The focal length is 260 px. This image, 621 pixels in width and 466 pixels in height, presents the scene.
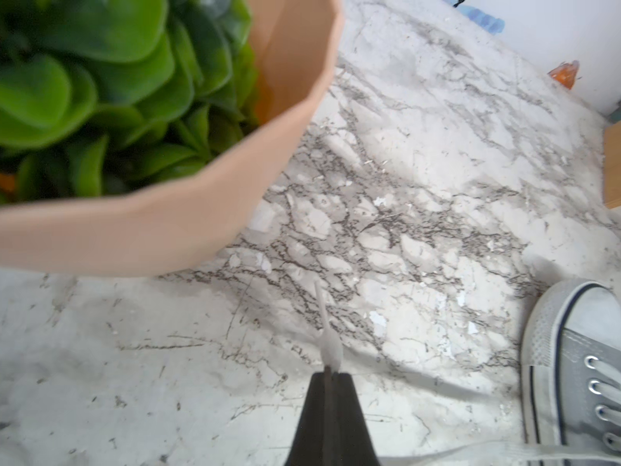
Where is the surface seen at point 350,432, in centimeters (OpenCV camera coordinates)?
(1.0, 4.7, 6.5)

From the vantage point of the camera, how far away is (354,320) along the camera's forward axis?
0.580 feet

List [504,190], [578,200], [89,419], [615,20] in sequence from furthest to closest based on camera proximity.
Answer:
[615,20] > [578,200] > [504,190] > [89,419]

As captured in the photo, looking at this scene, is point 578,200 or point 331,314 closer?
point 331,314

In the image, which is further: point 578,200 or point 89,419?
point 578,200

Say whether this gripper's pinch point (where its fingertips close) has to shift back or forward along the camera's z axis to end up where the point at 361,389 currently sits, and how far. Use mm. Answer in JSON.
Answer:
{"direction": "forward", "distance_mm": 70}

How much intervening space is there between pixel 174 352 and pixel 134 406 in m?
0.027

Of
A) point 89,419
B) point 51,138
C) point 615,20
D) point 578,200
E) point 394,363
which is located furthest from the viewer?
point 615,20

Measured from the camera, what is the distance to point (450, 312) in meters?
0.199

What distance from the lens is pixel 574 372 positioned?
0.177 m

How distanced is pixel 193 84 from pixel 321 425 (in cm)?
9.2

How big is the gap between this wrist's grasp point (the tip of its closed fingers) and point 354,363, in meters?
0.083

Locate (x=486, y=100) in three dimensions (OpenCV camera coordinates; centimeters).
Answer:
(21.0, -14.7, 29.8)

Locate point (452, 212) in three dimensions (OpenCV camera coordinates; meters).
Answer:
(0.130, -0.017, 0.230)

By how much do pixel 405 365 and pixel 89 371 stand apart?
0.594 feet

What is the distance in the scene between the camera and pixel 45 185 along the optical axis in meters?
0.065

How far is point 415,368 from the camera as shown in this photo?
0.178 meters

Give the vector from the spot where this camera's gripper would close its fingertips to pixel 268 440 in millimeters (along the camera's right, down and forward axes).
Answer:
(-29, 55, 50)

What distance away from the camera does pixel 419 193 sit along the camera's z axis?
0.741 feet

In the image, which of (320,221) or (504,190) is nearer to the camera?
(320,221)

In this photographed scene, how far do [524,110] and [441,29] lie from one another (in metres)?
0.143

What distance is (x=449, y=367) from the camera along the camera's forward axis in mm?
185

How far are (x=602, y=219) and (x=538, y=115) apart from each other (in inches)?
5.72

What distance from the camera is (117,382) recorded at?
136 millimetres

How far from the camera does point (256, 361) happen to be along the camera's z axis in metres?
0.154

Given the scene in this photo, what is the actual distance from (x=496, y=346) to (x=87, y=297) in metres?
0.279

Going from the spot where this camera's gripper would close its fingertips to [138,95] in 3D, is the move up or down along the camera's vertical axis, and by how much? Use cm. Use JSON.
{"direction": "up", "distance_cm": 8.2}
